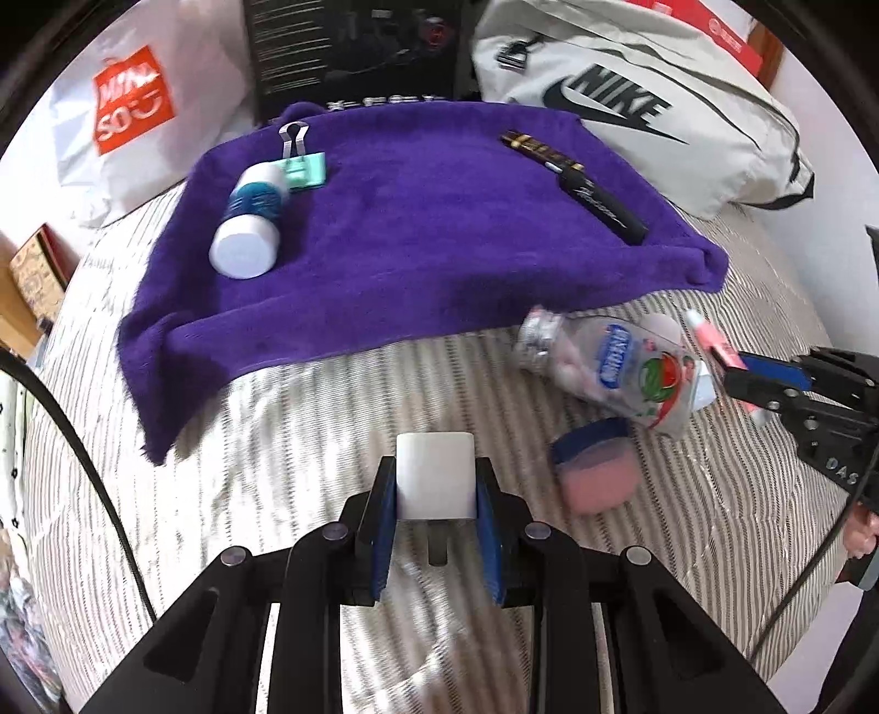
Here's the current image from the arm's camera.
Q1. How much is the width of the white block in cm?
A1. About 2.4 cm.

Q2. Estimate the camera's range to the purple towel. Answer in cm.
A2. About 18.5 cm.

